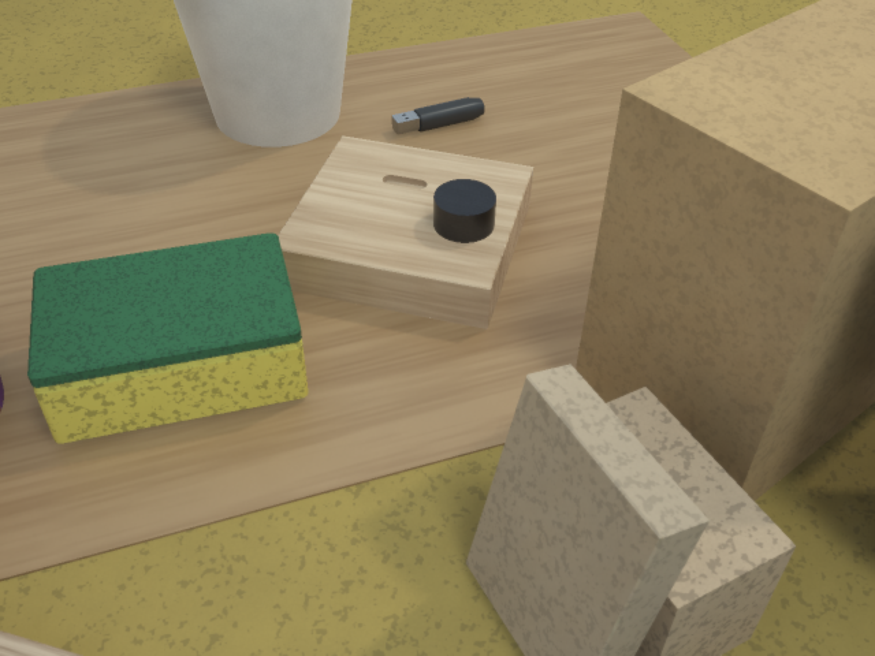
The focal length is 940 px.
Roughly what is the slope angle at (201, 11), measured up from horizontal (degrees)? 81
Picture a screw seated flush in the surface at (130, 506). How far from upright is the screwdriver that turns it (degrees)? 0
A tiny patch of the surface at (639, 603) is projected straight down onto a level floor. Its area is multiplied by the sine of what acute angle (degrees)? 0
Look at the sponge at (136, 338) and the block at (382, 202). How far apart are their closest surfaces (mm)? 6
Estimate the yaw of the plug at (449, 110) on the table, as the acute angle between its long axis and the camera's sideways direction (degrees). 25
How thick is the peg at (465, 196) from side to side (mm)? 25
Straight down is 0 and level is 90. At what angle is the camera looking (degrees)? 47
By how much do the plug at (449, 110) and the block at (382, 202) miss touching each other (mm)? 36
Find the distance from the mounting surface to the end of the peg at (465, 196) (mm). 13
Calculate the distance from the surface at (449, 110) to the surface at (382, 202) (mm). 99
